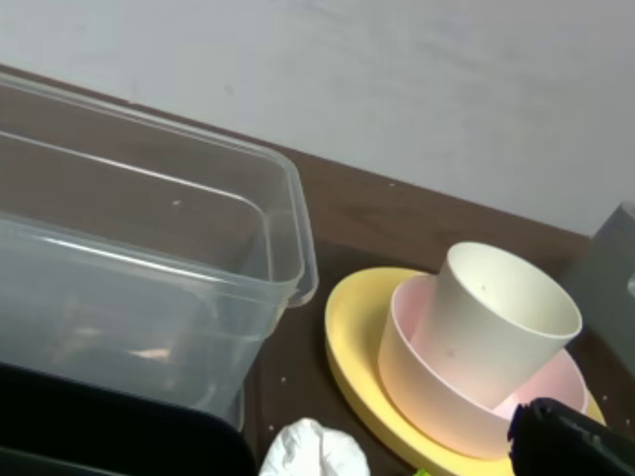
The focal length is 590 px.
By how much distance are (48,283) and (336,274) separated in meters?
0.261

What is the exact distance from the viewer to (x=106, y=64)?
1.786 feet

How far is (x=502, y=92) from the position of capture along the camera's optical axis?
61.1cm

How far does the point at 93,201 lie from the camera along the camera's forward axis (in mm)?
340

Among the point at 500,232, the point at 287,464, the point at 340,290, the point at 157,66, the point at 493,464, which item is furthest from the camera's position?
the point at 500,232

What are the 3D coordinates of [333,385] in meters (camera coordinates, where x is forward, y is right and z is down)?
(0.348, 0.008, 0.085)

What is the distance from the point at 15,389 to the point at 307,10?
1.419ft

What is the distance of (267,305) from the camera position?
238 millimetres

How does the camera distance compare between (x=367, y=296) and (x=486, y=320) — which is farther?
(x=367, y=296)

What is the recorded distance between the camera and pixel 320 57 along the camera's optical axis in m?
0.569

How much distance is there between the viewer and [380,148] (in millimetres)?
626

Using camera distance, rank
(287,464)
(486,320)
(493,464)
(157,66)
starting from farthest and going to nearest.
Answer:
1. (157,66)
2. (493,464)
3. (486,320)
4. (287,464)

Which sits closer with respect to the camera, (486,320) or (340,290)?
(486,320)

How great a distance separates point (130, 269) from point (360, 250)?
0.295m

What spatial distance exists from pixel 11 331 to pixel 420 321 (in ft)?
0.721

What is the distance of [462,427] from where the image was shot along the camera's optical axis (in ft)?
1.050

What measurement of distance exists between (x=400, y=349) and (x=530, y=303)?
81 millimetres

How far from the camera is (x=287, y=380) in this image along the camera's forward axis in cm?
33.8

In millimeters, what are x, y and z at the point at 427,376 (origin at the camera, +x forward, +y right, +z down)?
(319, 56, 72)

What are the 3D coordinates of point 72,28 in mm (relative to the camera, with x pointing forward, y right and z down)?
(524, -229, -196)

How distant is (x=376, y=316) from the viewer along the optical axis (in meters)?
0.407

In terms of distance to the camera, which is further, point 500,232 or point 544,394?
point 500,232

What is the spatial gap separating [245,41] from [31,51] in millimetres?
204
